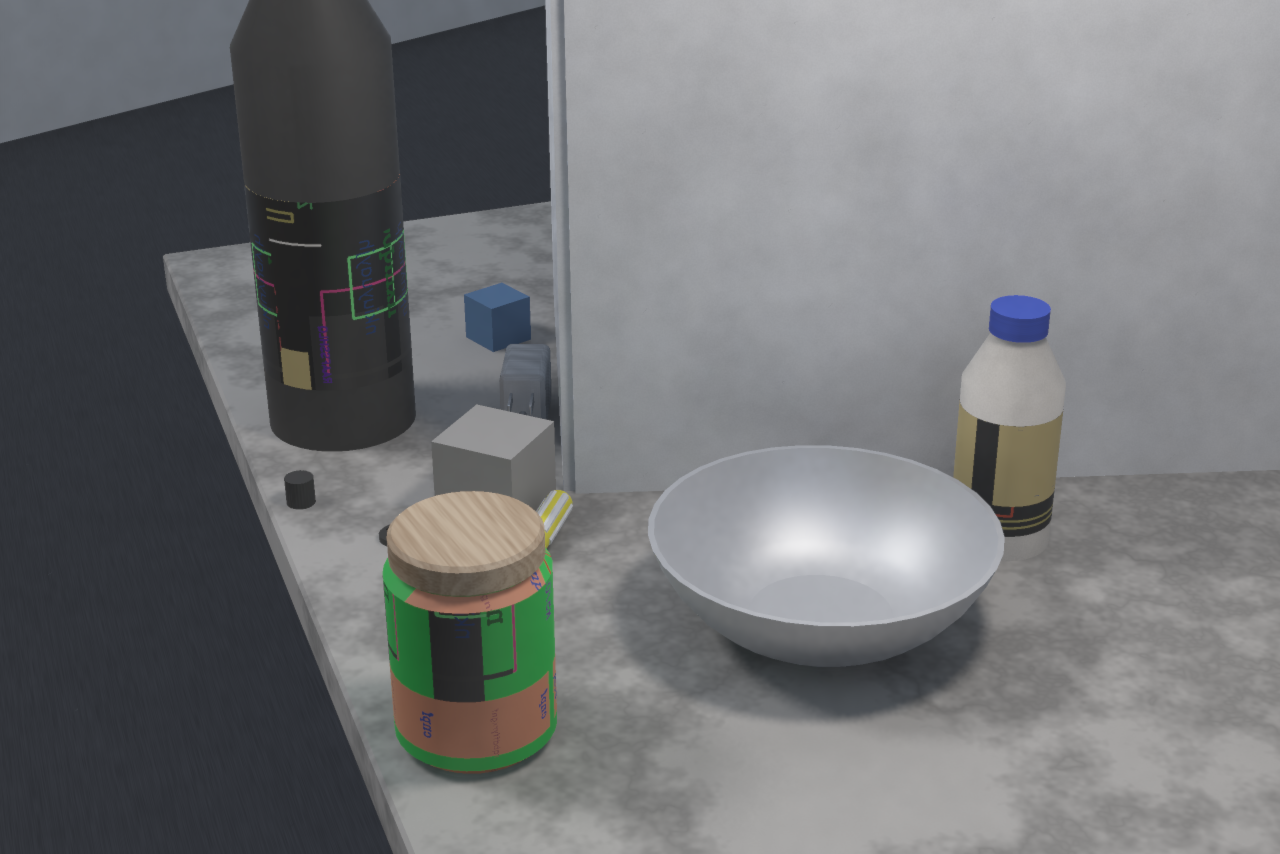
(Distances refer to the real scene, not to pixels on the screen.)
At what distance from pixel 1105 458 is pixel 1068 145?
0.627ft

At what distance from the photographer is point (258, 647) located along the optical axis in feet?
6.739

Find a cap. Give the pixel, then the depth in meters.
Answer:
[299, 489], 1.044 meters

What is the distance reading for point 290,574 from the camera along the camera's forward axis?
3.301 feet

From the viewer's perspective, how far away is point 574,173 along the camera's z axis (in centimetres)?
97.7

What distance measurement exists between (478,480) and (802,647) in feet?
0.756

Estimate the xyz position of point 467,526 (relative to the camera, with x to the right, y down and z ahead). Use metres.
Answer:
(-0.075, 0.043, 0.819)

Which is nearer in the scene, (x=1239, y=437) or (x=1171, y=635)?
(x=1171, y=635)

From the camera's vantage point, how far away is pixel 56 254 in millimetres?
3059

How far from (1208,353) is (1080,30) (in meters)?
0.205

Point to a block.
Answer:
[496,455]

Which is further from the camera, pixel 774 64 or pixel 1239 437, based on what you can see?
pixel 1239 437

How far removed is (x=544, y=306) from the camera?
1296mm

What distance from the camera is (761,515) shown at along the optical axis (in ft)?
3.259

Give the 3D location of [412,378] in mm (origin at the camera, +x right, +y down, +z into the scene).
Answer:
(-137, -29, 1135)

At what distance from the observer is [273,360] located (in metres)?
1.099

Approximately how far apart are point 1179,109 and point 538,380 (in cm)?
38.9

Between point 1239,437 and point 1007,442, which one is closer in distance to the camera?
point 1007,442

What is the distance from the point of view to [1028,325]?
948 mm
